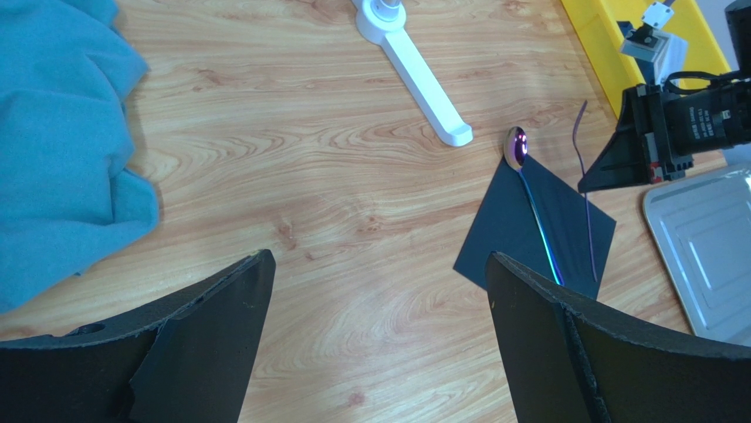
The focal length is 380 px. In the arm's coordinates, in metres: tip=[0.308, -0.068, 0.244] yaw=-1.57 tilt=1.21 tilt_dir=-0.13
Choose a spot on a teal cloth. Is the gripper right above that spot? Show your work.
Teal cloth: at (79, 207)
Where the gripper would land: (300, 307)
Gap right in the image ~ -0.178 m
Gap up in the image ~ 0.063 m
Image right, in the arm's axes = (cos(yaw), sin(yaw)) = (cos(-1.57), sin(-1.57)) = (0.001, -1.000)
Image up, in the arm's axes = (-sin(yaw), cos(yaw)) = (1.000, 0.001)
Move = gap right * image right + gap up * image up = -0.178 * (0.001, -1.000) + 0.063 * (1.000, 0.001) = (0.063, 0.178) m
Goal = tip + move = (0.308, -0.068) + (0.063, 0.178) = (0.371, 0.110) m
Distance to move = sqrt(0.063**2 + 0.178**2) = 0.189 m
Lined up (within 0.02 m)? 0.189 >= 0.02, so no
